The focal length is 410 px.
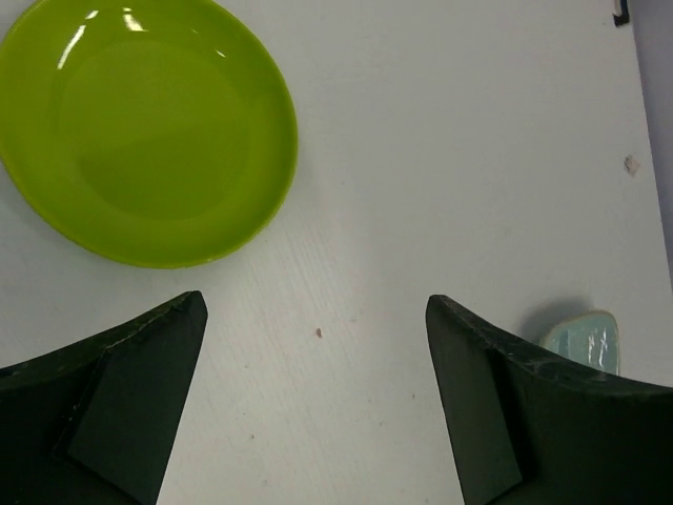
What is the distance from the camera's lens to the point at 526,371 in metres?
0.078

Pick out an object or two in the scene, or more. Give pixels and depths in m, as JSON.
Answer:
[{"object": "lime green plate", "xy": [148, 126], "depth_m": 0.224}]

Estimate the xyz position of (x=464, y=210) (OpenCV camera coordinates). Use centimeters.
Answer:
(11.4, -3.8, 34.7)

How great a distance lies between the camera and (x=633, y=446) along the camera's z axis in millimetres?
52

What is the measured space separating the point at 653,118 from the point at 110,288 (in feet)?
1.973

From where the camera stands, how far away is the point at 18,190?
200 millimetres

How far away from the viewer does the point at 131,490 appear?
98mm

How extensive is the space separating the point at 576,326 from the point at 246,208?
340mm

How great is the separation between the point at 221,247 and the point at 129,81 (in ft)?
0.330

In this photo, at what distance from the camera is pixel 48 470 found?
0.071 m

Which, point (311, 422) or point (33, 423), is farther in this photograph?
point (311, 422)

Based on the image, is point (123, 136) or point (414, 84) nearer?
point (123, 136)

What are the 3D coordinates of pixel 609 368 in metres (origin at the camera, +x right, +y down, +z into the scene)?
(0.295, 0.118, 0.429)

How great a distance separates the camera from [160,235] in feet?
0.747

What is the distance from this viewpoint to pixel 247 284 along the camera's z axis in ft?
0.848

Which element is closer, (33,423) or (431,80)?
(33,423)

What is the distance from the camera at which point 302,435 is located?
0.282 meters

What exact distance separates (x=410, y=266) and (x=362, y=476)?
162mm
